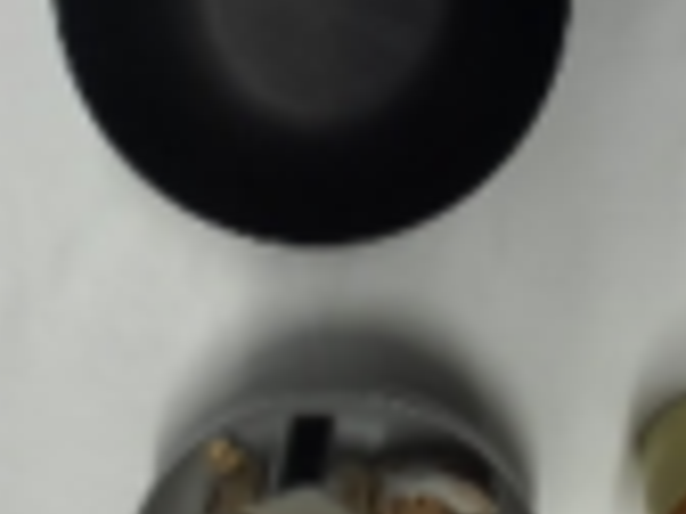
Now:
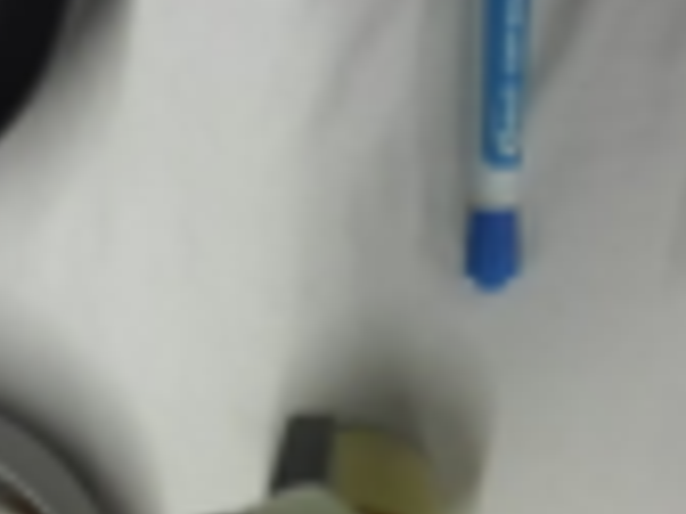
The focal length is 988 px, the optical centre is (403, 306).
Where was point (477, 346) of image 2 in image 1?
out of view
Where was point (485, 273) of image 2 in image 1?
out of view
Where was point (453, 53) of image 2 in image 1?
out of view
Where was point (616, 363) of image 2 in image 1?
out of view
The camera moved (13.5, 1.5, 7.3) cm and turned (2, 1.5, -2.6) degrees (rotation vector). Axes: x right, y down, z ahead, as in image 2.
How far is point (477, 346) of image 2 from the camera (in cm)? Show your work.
Match in image 1: out of view, so can't triangulate
Depth by eye ≈ 35.2 cm
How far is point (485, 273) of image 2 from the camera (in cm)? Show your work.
Match in image 1: out of view, so can't triangulate
Depth by eye ≈ 33.0 cm
